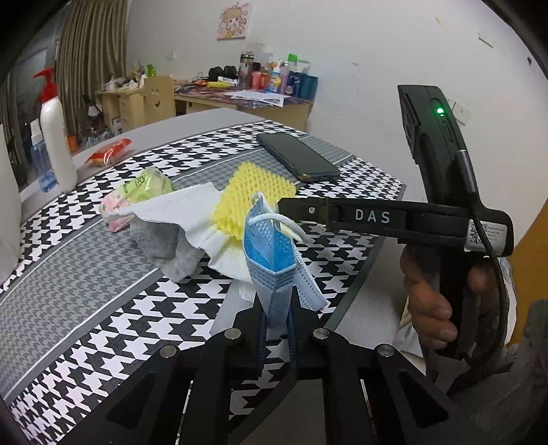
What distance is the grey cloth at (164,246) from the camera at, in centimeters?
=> 14.3 cm
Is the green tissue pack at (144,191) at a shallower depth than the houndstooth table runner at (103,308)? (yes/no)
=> no
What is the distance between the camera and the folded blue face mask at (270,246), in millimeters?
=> 92 mm
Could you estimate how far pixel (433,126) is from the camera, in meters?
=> 0.082 m
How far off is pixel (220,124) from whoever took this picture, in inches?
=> 16.3 in
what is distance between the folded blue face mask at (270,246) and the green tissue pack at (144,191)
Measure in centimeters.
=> 15.3 cm
